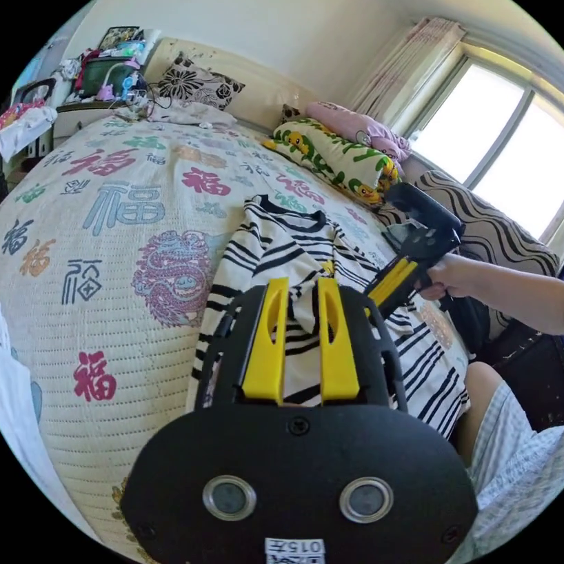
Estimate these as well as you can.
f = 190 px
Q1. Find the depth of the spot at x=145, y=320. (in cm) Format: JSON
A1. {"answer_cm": 21.7}

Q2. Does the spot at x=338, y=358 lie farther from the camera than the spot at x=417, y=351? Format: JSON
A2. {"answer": false}

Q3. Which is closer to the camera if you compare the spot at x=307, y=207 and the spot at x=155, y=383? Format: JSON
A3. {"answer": "spot at x=155, y=383"}

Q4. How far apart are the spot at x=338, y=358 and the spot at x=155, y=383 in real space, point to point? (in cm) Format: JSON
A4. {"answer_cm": 21.9}

